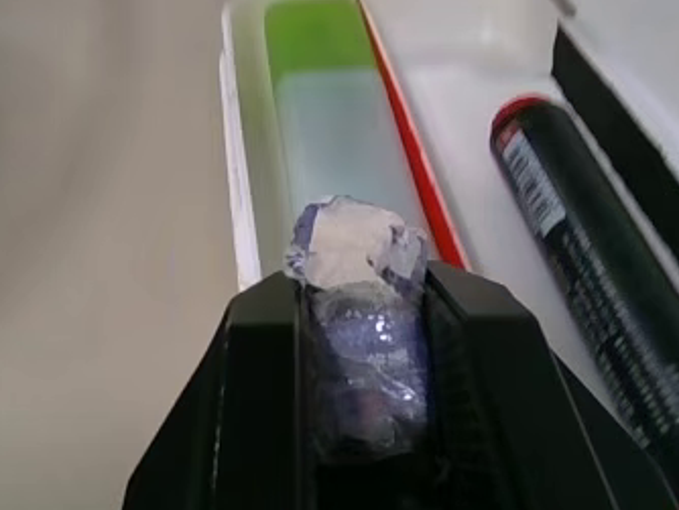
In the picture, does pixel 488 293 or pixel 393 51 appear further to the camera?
pixel 393 51

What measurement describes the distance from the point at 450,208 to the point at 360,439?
114 mm

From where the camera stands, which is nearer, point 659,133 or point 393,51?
point 659,133

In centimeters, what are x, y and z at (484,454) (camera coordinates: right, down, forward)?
(1.2, 1.6, 6.7)

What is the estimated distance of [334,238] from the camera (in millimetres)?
92

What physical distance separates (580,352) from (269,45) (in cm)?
10.1

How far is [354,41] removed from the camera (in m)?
0.195

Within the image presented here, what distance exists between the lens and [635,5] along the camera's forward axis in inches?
7.77

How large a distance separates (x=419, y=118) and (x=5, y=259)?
110 mm

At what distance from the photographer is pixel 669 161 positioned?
0.576 feet

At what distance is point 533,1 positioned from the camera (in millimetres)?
219

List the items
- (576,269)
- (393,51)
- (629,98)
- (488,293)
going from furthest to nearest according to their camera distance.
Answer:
(393,51) → (629,98) → (576,269) → (488,293)

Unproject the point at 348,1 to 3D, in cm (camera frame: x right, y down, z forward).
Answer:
(0.2, -6.5, 20.3)

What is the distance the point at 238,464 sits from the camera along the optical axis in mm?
63

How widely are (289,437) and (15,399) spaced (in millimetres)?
115

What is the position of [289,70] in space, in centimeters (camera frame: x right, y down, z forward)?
(-1.2, -4.4, 18.8)

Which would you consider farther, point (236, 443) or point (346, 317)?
point (346, 317)

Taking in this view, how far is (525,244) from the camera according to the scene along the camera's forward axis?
18.1cm

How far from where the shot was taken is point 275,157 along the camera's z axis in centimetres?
18.2

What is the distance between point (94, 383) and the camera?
162 millimetres

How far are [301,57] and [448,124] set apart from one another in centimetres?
4.4

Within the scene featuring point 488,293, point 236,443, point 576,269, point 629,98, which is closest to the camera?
point 236,443

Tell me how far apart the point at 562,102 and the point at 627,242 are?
2.77 inches
